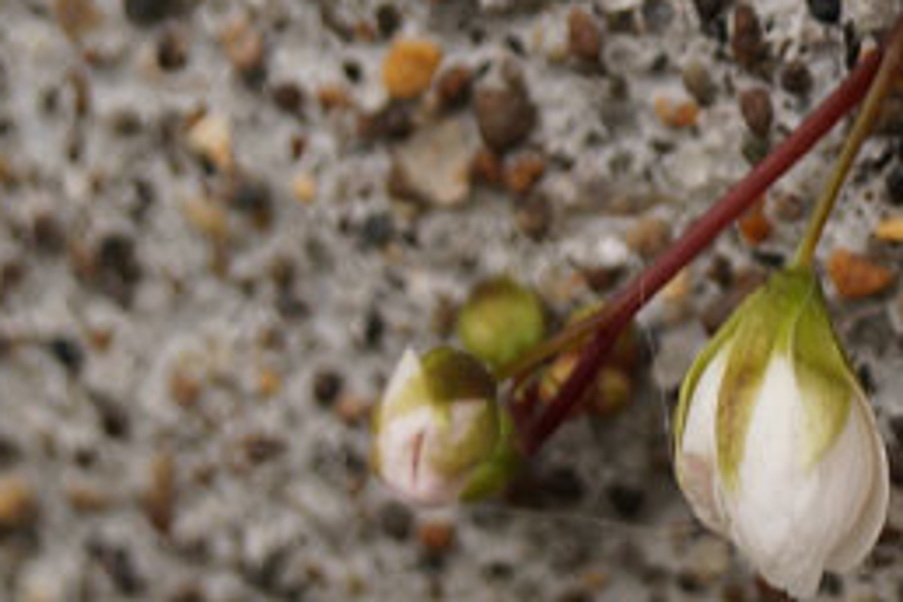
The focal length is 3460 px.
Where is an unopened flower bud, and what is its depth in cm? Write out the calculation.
Position in the image: (782, 439)
Edge pixels: (757, 292), (806, 593)
Size in the image = sqrt((806 - 757)**2 + (593 - 292)**2) = 305 px
Actual size ~ 1.1 cm
Distance = focal length * actual size / size in the image = 3460 * 1.1 / 305 = 12.5 cm
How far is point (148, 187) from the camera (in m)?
0.131
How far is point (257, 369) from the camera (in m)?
0.131
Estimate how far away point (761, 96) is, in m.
0.127
